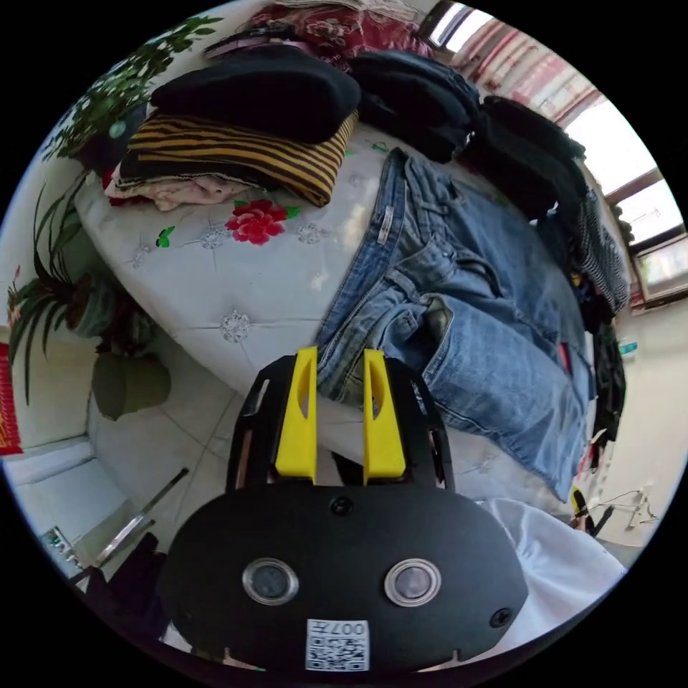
Can you tell me which is farther away, the blue jeans at pixel (459, 301) or pixel (375, 230)?
Answer:
pixel (375, 230)
What's the spatial distance between the flowered bed at pixel (215, 301) and the blue jeans at pixel (459, 301)? Answer in millimeters.
Answer:
262
Give me the depth of pixel (497, 227). Answer in millimeters.
Answer:
288
